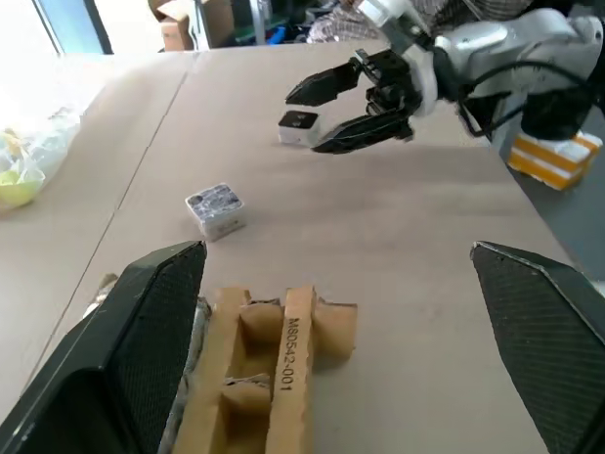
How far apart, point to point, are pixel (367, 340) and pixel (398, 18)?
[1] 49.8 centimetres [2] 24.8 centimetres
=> 2
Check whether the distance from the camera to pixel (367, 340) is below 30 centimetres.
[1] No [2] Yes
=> 2
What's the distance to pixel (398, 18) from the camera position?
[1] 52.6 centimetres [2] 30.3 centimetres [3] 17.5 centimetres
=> 2
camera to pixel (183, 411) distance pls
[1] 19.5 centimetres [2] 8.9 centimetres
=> 1
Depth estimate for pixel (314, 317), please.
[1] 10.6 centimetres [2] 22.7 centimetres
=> 2
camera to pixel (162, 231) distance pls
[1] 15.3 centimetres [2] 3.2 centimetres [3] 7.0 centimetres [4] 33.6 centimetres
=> 4
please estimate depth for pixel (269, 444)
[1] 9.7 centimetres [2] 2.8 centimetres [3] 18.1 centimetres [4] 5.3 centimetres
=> 3
